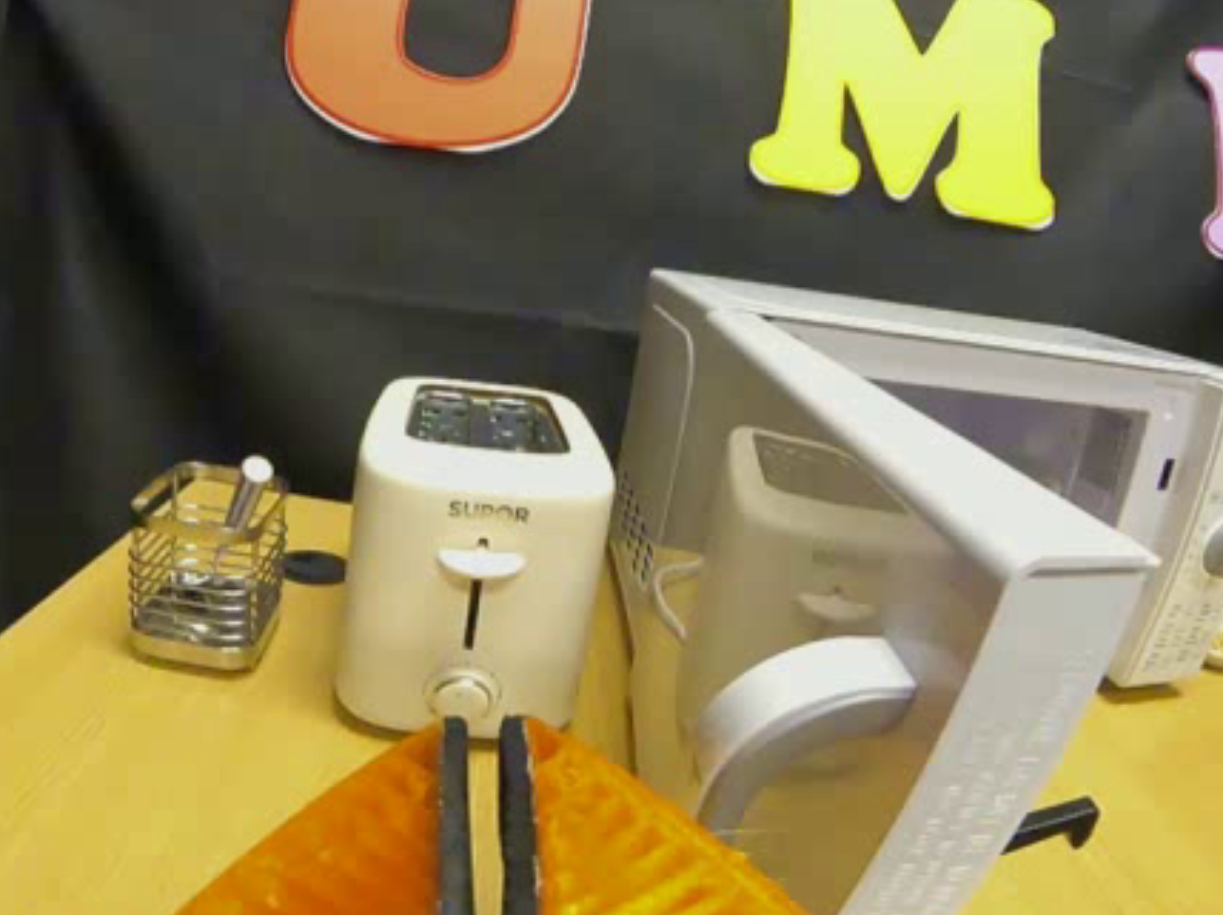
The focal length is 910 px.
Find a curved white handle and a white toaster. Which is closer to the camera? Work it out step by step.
Curved white handle: at (850, 705), depth: about 12.9 cm
White toaster: at (483, 477), depth: about 37.9 cm
Comparison: 12.9 < 37.9
Closer: curved white handle
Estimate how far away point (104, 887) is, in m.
0.242
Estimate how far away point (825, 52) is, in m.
0.780
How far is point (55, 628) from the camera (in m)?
0.416
